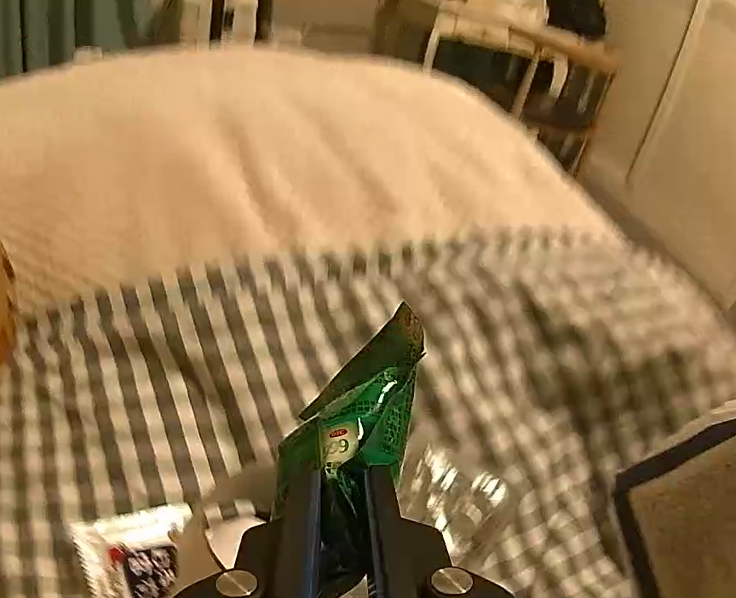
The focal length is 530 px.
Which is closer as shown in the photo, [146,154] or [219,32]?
[146,154]

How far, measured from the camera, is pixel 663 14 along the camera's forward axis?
176.4cm

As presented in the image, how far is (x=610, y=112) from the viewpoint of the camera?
213.6cm

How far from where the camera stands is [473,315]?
328mm

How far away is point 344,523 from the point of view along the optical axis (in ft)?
0.367

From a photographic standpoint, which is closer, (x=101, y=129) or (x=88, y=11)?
(x=101, y=129)

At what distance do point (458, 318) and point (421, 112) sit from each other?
310mm

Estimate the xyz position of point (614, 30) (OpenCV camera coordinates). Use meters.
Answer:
(1.133, -1.254, 1.994)

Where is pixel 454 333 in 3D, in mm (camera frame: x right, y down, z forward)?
(53, 21, 318)

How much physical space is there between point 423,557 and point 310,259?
0.870 ft

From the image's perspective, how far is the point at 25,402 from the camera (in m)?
0.253

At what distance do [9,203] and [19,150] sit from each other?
55 millimetres

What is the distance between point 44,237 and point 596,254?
1.291 ft

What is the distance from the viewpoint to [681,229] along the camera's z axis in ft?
6.395

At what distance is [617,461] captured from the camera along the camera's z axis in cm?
28.8

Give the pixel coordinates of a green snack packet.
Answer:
(365,396)

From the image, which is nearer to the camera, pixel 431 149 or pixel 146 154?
pixel 146 154

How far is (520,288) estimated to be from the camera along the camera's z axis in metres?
0.338
